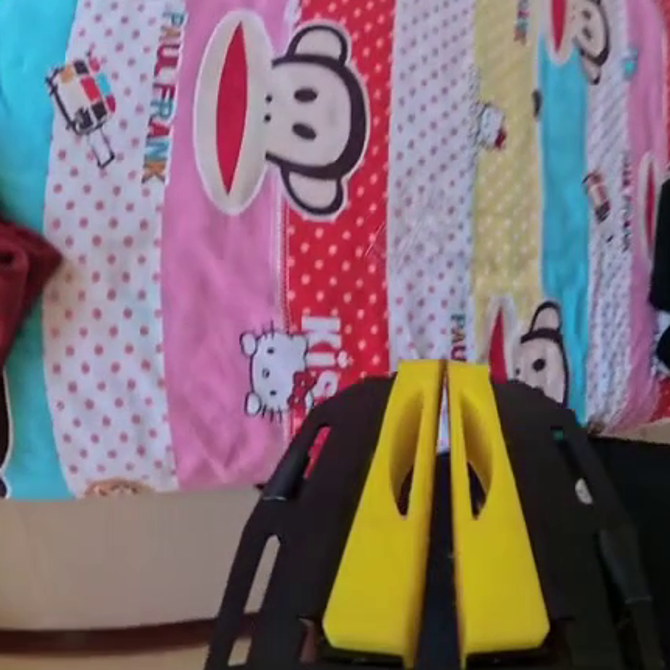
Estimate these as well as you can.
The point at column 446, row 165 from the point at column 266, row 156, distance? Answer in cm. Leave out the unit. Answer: 19.2
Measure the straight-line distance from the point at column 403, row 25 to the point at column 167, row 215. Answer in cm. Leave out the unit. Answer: 31.3
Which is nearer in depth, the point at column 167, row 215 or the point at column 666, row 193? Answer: point at column 167, row 215
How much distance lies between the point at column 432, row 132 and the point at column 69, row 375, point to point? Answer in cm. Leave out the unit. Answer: 42.2
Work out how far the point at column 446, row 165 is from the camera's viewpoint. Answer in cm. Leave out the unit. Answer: 45.0
